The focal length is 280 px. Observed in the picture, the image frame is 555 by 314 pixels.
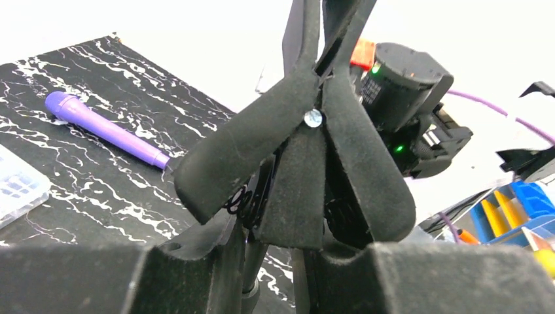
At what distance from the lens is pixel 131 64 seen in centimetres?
71.8

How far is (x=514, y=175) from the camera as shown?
0.404m

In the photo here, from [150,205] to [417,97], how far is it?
43.7 centimetres

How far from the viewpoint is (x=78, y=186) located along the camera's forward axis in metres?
0.450

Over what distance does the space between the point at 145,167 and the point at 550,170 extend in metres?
0.642

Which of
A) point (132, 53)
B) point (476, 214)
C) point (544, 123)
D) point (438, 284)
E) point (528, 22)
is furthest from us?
point (476, 214)

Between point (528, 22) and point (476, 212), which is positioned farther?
point (476, 212)

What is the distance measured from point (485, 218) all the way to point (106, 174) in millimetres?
3171

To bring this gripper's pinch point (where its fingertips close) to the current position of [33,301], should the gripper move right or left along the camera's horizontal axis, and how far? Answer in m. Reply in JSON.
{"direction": "left", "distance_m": 0.023}

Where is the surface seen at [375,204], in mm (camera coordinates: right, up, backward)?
(24, -10, -66)

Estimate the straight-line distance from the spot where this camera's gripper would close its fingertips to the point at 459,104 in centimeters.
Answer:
29.2

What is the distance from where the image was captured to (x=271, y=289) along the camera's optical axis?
1.557 ft

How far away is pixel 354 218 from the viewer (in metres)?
0.068

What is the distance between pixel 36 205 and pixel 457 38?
81.0cm

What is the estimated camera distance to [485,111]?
0.324m

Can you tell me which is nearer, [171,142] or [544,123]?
[544,123]

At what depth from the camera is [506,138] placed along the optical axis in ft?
1.076

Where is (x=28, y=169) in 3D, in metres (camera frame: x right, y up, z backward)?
(-0.342, -0.014, -0.391)

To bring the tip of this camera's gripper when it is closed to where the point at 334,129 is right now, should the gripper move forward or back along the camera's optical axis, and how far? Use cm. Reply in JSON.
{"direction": "back", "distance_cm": 8.0}

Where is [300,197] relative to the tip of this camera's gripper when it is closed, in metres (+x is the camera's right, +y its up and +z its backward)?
(0.009, 0.009, 0.082)

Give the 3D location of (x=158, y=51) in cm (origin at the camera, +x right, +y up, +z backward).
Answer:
(-32.2, 30.6, -79.3)

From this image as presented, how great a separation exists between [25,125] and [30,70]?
0.160 metres

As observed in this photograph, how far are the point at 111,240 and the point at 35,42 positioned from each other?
1.573 feet

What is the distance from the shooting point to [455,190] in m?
0.441

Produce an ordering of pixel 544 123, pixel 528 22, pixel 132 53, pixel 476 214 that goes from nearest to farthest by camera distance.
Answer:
pixel 544 123 → pixel 528 22 → pixel 132 53 → pixel 476 214

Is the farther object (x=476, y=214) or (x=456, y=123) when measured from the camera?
(x=476, y=214)

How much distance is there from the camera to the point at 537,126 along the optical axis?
13.02 inches
